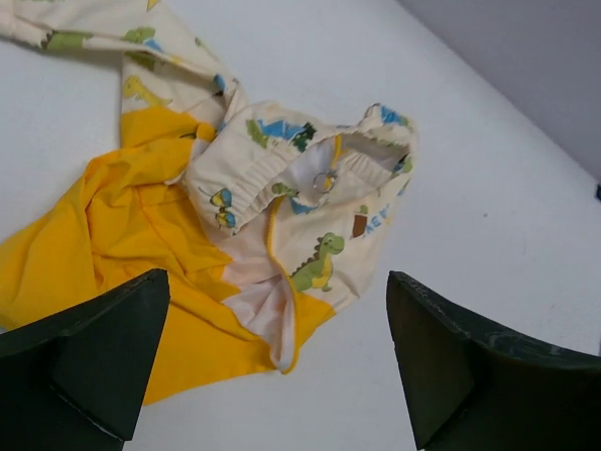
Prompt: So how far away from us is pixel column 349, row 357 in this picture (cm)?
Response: 52.3 cm.

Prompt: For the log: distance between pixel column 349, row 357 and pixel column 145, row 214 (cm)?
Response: My estimate is 31.6 cm.

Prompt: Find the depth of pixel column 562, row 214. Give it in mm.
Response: Maybe 757 mm.

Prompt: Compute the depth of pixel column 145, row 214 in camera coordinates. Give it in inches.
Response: 15.7 in, roughly.

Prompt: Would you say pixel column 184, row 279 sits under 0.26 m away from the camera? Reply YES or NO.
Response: NO

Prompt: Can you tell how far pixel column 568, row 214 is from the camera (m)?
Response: Estimated at 0.766 m.

